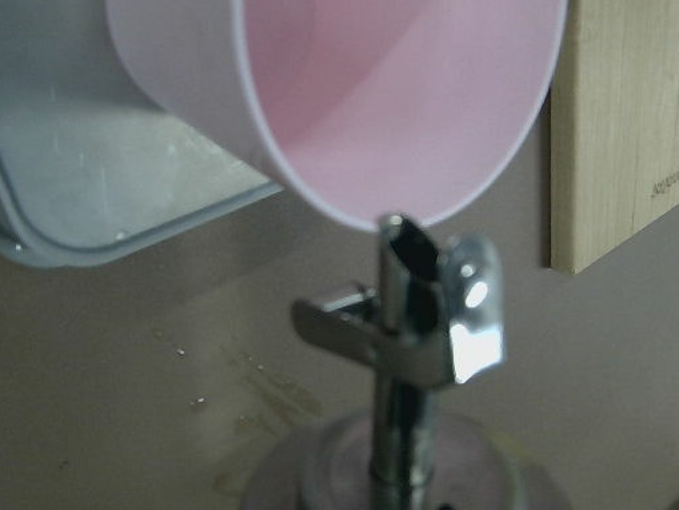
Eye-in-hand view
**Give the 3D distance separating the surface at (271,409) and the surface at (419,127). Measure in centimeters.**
Straight line: 17 cm.

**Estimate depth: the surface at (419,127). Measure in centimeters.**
It's roughly 14 cm from the lens.

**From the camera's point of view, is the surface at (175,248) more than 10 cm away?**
Yes

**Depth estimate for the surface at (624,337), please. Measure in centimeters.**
48 cm or so.

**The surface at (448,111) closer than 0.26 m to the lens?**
Yes

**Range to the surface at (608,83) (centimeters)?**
I'd estimate 34 cm.

